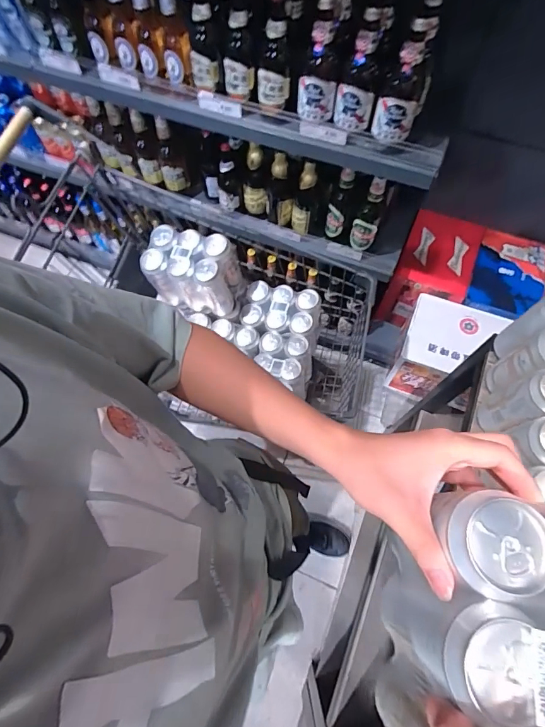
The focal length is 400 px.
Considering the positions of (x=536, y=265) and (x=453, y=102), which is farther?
(x=536, y=265)

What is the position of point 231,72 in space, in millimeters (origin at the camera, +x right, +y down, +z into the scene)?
(-85, -601, 830)

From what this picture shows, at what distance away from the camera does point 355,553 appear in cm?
128.6

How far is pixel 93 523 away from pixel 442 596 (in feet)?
0.706

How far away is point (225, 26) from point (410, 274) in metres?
0.866

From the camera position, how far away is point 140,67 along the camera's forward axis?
887mm

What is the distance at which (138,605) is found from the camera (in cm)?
23.0

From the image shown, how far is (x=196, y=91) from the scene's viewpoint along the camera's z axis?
0.878 metres

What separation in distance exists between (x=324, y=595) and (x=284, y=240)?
3.849 feet

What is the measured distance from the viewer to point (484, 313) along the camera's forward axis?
130.5 centimetres

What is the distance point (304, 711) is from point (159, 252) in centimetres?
135.8

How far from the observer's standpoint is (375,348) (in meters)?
1.572

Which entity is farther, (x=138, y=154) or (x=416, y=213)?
(x=416, y=213)

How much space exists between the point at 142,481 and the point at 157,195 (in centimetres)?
92.1

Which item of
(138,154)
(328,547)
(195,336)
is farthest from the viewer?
(328,547)

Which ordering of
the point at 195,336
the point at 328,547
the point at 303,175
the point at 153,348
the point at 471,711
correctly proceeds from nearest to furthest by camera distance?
the point at 471,711 → the point at 153,348 → the point at 195,336 → the point at 303,175 → the point at 328,547

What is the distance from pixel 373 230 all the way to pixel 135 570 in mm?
1042

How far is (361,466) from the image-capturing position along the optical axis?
29.7 cm

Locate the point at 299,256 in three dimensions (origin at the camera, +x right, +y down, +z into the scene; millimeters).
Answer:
(87, -339, 1277)

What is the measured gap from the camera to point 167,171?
117.7cm

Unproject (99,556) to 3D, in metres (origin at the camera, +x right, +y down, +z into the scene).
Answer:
(-0.093, 0.103, 0.215)

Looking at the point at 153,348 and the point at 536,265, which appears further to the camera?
the point at 536,265

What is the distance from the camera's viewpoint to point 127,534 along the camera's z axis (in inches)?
9.33
